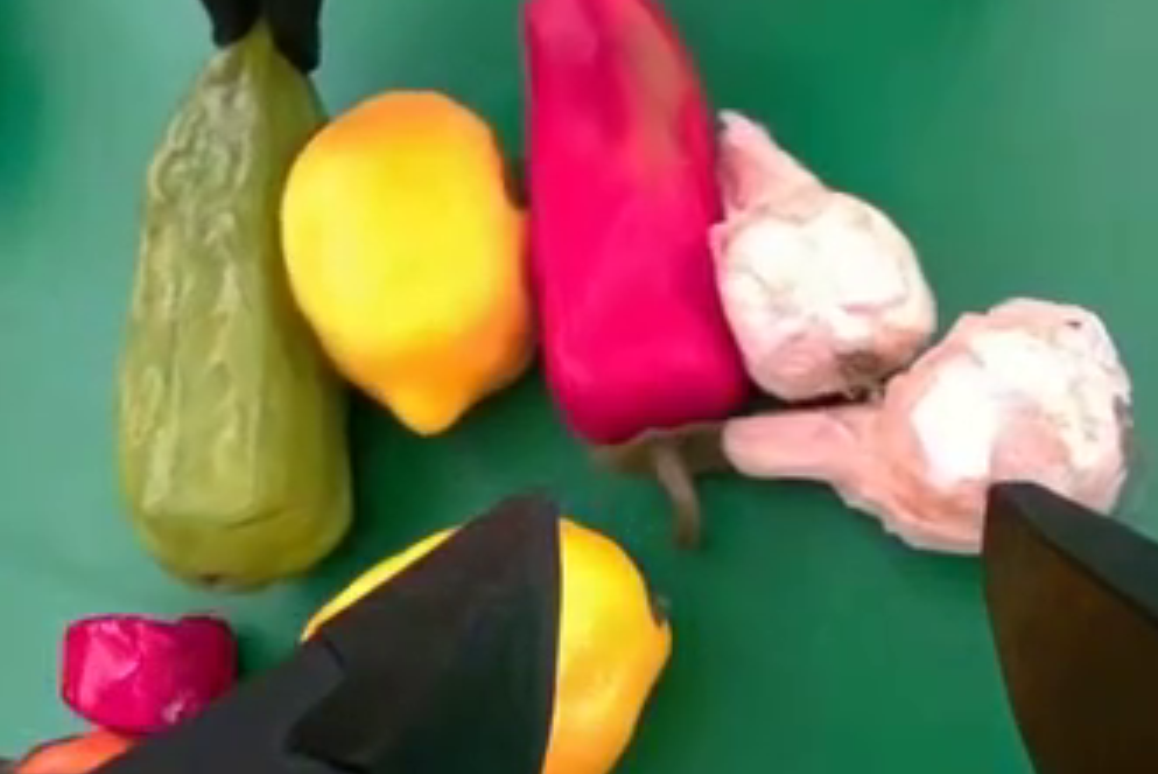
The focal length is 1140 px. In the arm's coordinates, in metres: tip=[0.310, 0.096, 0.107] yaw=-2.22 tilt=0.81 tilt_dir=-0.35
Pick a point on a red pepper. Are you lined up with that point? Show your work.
Red pepper: pixel (624, 173)
Spot straight below the gripper: (892, 677)
Offset right in the image ≈ -0.036 m
Offset up in the image ≈ 0.086 m
Image right, in the arm's axes = (cos(yaw), sin(yaw)) = (cos(-2.22), sin(-2.22)) = (-0.605, -0.797)
Image up, in the arm's axes = (-sin(yaw), cos(yaw)) = (0.797, -0.605)
Move = offset right × image right + offset up × image up = -0.036 × (-0.605, -0.797) + 0.086 × (0.797, -0.605) = (0.090, -0.023) m
New position = tip + move = (0.310, 0.096) + (0.090, -0.023) = (0.400, 0.073) m
Length of the move = √(0.090² + (-0.023)²) = 0.093 m
Lined up (within 0.02 m)? 0.093 ≥ 0.02, so no
